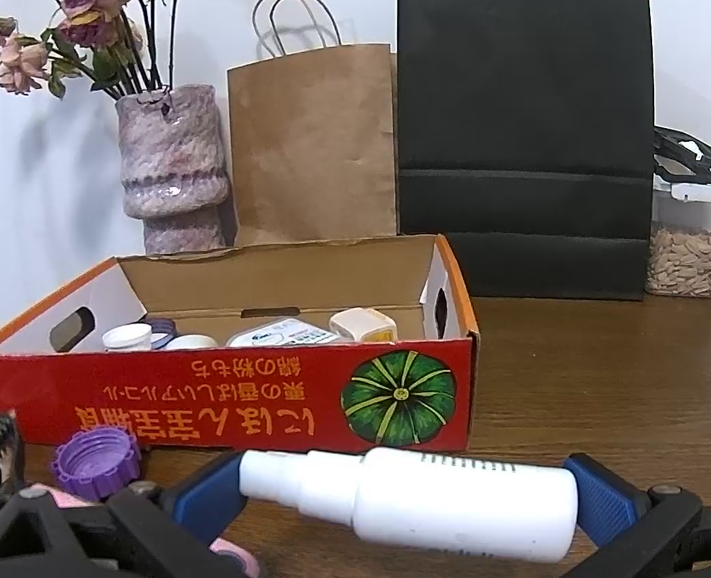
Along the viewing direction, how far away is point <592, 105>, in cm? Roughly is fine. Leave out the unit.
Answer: 43
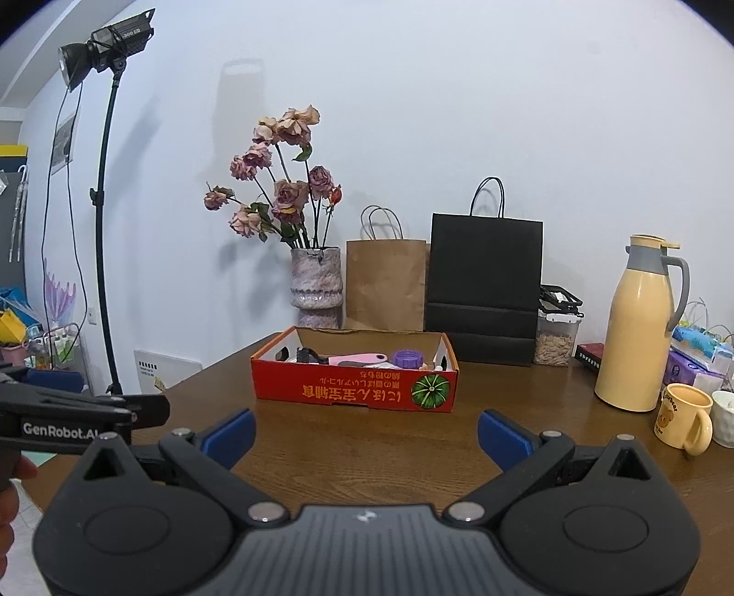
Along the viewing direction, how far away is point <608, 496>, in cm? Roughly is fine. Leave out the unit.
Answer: 5
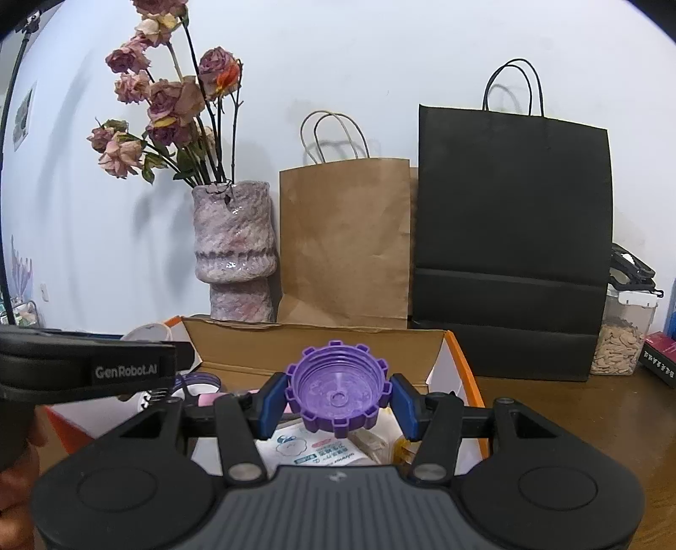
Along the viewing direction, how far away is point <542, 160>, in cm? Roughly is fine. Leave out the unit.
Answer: 28
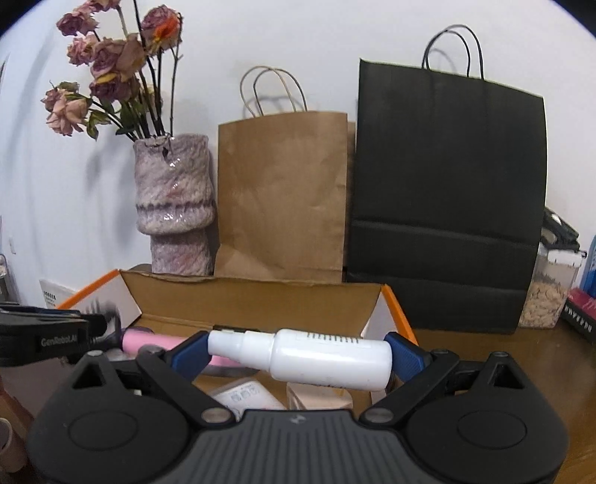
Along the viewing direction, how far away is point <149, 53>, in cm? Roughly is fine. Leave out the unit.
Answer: 23
